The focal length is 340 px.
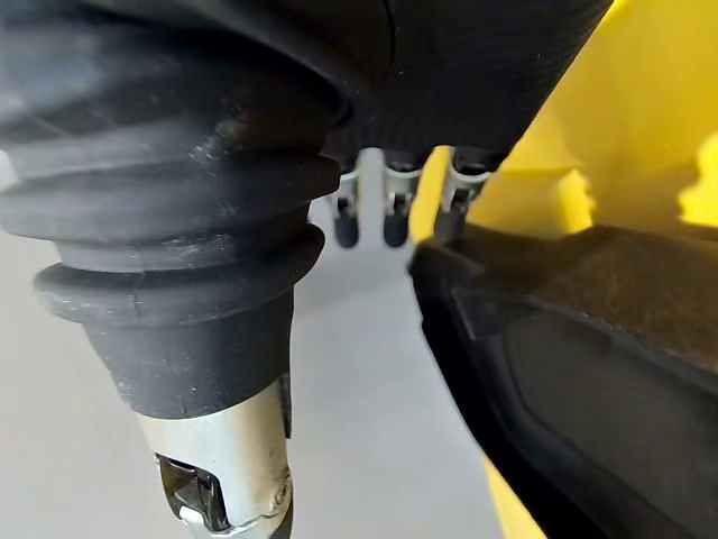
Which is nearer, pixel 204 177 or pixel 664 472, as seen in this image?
pixel 204 177

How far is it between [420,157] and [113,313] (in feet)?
0.310

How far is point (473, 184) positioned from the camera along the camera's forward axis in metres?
0.129

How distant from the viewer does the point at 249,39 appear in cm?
4.4

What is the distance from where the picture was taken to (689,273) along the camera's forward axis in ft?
0.382

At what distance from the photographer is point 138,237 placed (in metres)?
0.057

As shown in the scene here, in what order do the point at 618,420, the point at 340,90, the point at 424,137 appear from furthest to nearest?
the point at 618,420, the point at 424,137, the point at 340,90

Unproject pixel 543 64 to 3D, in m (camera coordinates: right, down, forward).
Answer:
(0.038, -0.043, 0.067)

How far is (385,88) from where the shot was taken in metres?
0.065

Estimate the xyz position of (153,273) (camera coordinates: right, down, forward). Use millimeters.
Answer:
(-36, -2, 62)

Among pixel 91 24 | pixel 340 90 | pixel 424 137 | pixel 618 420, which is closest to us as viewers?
pixel 91 24

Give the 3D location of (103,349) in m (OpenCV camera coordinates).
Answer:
(-0.056, 0.015, 0.077)

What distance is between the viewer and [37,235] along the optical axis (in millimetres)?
63

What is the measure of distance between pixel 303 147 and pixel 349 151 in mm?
31

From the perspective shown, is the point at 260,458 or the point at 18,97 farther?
the point at 260,458

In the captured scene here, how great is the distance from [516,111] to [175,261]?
8.5 centimetres

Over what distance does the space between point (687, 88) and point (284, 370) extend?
0.686ft

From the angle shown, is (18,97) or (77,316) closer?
(18,97)

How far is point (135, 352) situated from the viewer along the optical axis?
0.236 feet

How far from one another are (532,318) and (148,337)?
0.141 metres

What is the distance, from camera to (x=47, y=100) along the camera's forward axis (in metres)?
0.042

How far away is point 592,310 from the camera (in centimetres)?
12.1

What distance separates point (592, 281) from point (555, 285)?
0.044ft
